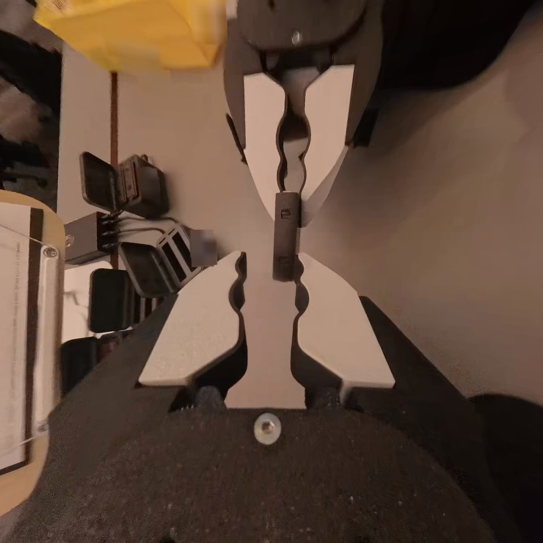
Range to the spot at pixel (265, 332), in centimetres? About 27.7 centimetres from the camera.
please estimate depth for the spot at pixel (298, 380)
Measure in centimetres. 7.6 centimetres.
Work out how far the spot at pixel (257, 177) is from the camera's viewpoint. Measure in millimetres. I'd estimate 154 millimetres.
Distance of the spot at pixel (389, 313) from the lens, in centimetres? Roughly 23.2 centimetres from the viewpoint.
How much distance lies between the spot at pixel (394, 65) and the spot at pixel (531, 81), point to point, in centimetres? About 12.2 centimetres.
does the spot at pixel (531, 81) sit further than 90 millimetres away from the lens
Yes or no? yes
